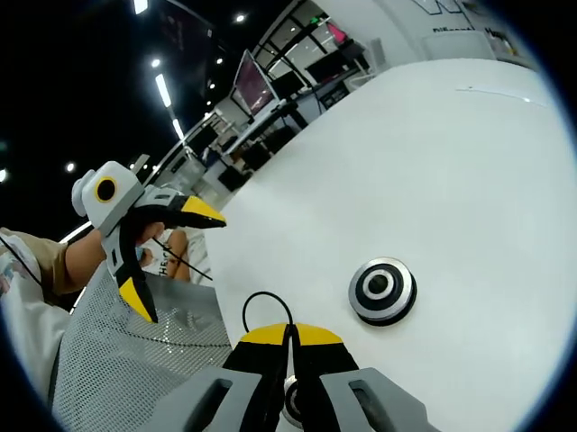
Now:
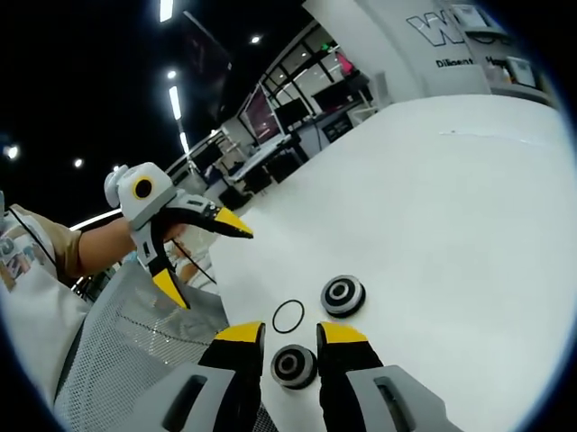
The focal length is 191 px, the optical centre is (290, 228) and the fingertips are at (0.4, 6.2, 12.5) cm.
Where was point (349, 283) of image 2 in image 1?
[393, 272]
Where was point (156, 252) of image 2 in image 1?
[123, 259]
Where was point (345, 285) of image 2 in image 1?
[388, 275]
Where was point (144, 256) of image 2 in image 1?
[112, 264]
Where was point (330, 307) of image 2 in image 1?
[364, 311]
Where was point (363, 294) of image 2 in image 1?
[414, 289]
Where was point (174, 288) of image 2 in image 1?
[138, 299]
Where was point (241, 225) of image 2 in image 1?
[211, 212]
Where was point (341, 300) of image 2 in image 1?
[383, 300]
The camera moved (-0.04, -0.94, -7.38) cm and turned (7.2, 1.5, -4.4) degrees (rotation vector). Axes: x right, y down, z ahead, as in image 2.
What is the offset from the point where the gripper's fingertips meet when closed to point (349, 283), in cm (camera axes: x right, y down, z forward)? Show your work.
Match in image 1: (393, 272)
Lens distortion: too large to triangulate
Depth by eye ≈ 17.1 cm
Right of the camera ≈ 5.6 cm
Down from the camera ≈ 5.3 cm
From the fingertips = (right, down, depth) − fingertips = (5.6, 5.3, 17.1) − (0.4, 6.2, 12.5) = (5.2, -0.9, 4.6) cm
Would the fingertips close on that exact spot? no
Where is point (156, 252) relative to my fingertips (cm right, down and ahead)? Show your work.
Match in image 1: (123, 259)
Lens distortion: too large to triangulate
Depth by eye ≈ 17.2 cm
Right of the camera ≈ -14.9 cm
Down from the camera ≈ 2.6 cm
From the fingertips = (right, down, depth) − fingertips = (-14.9, 2.6, 17.2) − (0.4, 6.2, 12.5) = (-15.3, -3.6, 4.7) cm
Would the fingertips close on that exact spot? no
